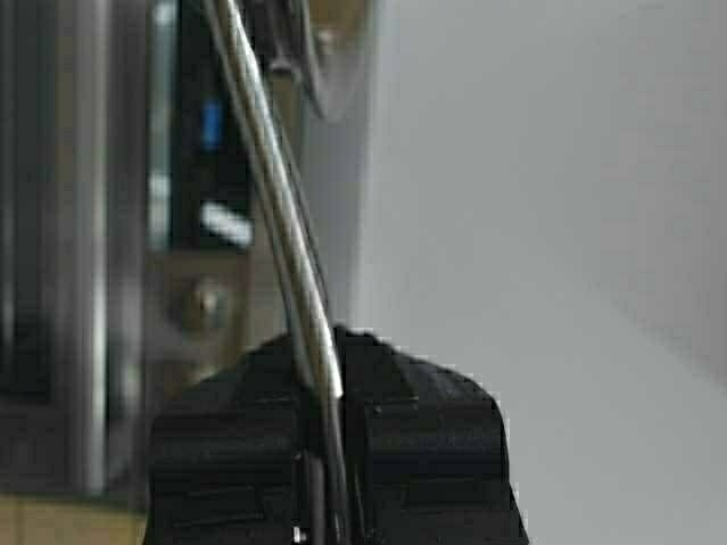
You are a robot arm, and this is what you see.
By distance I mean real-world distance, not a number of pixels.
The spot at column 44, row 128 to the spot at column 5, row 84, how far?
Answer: 0.053 m
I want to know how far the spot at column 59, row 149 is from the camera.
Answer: 0.735 m
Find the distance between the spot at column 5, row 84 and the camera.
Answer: 0.724 m
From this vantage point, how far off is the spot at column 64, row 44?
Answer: 0.711 m
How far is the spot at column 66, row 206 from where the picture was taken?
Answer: 0.735 m
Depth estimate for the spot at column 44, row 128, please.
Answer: 0.730 m
